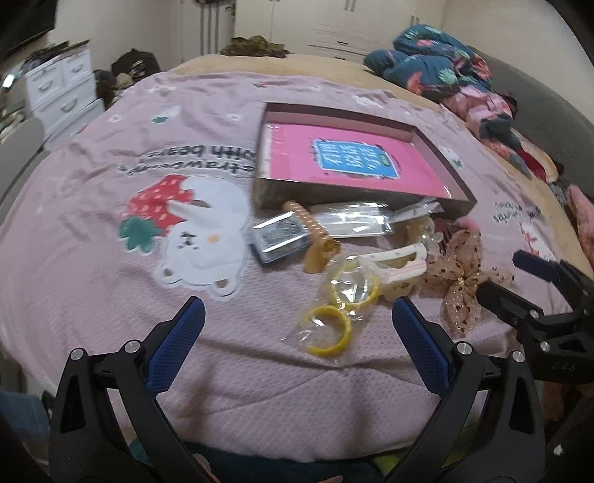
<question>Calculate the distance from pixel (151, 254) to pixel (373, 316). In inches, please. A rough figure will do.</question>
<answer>8 inches</answer>
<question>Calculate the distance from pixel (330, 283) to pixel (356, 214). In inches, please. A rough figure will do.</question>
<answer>3 inches</answer>
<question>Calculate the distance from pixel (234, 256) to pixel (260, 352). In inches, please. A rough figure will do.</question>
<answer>3 inches</answer>
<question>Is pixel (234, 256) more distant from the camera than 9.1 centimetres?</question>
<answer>Yes</answer>
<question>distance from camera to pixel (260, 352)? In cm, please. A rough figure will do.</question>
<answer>14 centimetres</answer>
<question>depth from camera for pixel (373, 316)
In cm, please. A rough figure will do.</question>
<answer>17 centimetres</answer>
